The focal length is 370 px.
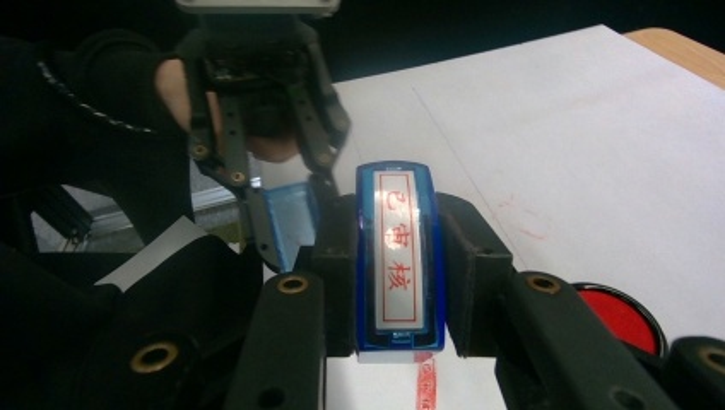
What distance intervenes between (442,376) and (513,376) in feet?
0.594

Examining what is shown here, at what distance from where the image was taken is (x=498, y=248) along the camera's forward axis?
0.077 metres

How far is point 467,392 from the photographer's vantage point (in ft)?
0.736

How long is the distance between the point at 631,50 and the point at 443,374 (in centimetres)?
47.5

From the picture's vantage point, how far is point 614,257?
275 millimetres

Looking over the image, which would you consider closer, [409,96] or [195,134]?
[195,134]

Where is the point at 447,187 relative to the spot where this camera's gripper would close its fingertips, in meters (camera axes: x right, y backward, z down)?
(0.071, -0.233, -0.026)

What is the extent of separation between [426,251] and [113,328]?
32.6cm

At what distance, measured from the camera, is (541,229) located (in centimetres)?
30.0

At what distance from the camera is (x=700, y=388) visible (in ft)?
0.176

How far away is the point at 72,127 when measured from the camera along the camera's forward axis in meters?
0.300

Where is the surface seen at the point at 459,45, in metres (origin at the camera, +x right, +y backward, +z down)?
(0.162, -0.610, -0.265)

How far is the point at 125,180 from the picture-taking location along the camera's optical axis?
389 mm

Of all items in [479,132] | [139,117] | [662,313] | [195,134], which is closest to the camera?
[195,134]

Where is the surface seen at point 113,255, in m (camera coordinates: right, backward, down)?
(-0.272, -0.406, 0.055)

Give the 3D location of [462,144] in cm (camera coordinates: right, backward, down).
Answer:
(10.5, -38.4, -6.4)

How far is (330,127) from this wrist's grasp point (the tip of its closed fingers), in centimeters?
10.3

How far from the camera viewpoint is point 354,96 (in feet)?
1.547

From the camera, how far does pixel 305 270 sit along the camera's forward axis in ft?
0.264

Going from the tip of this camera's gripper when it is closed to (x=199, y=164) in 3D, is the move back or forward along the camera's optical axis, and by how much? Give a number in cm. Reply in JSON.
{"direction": "forward", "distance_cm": 7.4}

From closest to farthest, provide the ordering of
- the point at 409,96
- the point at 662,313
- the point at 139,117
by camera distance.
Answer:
the point at 662,313 < the point at 139,117 < the point at 409,96

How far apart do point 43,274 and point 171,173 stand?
16.8 centimetres

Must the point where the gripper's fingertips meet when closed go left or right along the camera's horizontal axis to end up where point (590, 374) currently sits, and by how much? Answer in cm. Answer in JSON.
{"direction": "right", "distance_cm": 2.2}

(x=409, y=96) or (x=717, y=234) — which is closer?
(x=717, y=234)

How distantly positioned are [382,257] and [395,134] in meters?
0.334

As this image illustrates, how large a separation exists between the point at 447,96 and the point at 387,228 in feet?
1.281

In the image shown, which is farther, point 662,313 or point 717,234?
point 717,234
